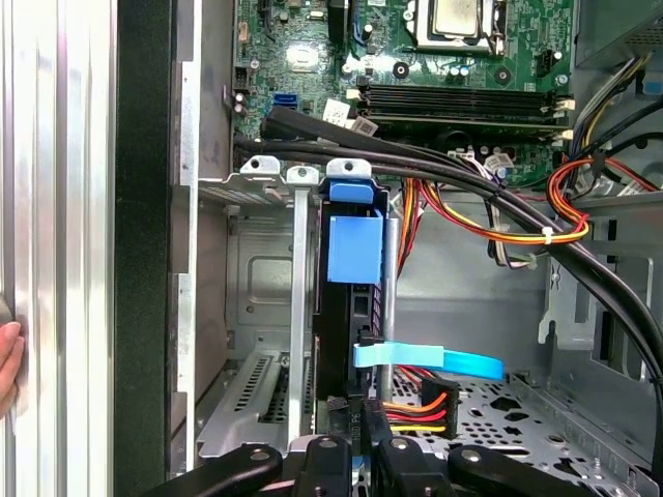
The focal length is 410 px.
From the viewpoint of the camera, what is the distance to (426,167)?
23.2 cm

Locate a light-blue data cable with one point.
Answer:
(435,360)

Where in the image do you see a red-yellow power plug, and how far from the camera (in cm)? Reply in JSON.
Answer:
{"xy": [432, 396], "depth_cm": 17.5}

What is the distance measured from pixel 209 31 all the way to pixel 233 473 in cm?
23.8

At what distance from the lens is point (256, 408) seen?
0.693ft

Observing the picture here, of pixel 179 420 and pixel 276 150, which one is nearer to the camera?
pixel 179 420

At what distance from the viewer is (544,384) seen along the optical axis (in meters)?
0.314

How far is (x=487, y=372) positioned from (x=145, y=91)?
0.532ft

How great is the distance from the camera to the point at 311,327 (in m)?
0.165

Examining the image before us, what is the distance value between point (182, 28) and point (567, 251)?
8.34 inches

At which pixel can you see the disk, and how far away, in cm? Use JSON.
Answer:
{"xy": [352, 249], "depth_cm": 16.1}

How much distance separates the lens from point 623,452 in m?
0.205

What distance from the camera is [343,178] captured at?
15.9cm

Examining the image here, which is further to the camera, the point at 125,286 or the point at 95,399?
the point at 95,399

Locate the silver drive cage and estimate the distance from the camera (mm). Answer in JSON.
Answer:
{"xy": [259, 259], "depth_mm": 312}

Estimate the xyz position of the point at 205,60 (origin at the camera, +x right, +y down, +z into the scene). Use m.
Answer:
(-0.072, -0.110, 0.231)

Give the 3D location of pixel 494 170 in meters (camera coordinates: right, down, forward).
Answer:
(0.115, -0.059, 0.288)

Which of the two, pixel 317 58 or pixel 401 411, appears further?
pixel 317 58

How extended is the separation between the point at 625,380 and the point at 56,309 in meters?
0.395

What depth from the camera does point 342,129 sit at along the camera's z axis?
227 millimetres

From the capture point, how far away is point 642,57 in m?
0.284
